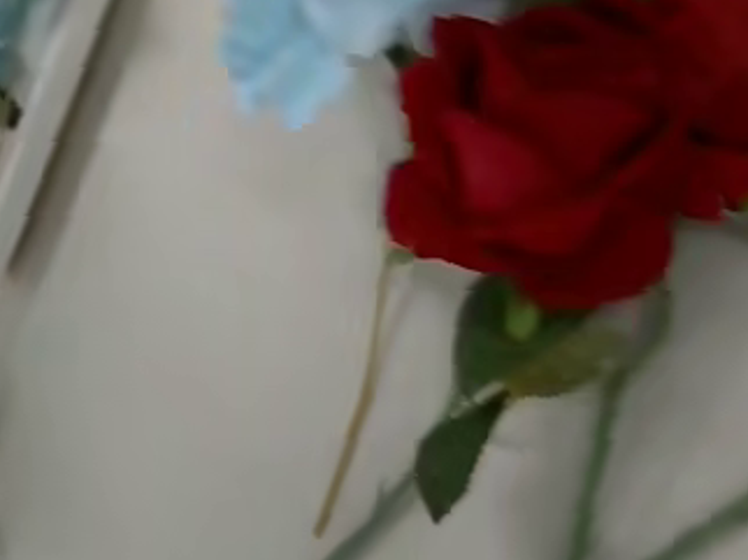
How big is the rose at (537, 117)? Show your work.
Real size: about 8.2 cm
Opposite edges: (537, 10), (537, 303)
Size in the image = 303 - 10 = 293 px
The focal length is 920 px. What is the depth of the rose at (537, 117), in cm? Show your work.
Distance = focal length * real size / size in the image = 920 * 8.2 / 293 = 25.7 cm
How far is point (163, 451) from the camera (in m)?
0.481
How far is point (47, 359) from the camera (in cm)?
57.1
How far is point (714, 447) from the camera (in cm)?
29.5
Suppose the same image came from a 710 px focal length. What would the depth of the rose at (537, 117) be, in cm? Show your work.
Distance = focal length * real size / size in the image = 710 * 8.2 / 293 = 19.9 cm
